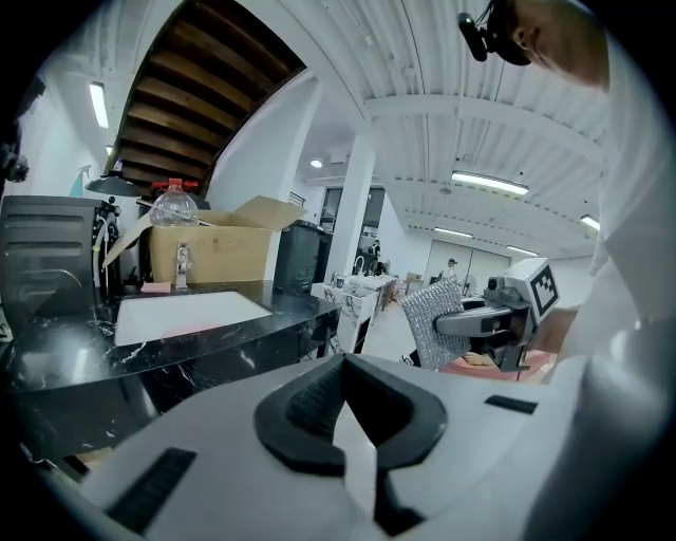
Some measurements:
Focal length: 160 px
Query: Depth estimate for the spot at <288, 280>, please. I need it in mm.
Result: 1378 millimetres
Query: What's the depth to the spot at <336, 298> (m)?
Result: 1.204 metres
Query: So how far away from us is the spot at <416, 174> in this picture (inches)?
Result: 102.1 inches
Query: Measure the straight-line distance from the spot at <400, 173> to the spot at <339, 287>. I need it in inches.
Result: 104.2 inches
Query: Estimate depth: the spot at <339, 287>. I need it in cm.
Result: 155.6 centimetres
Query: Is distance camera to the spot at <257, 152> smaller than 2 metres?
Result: yep
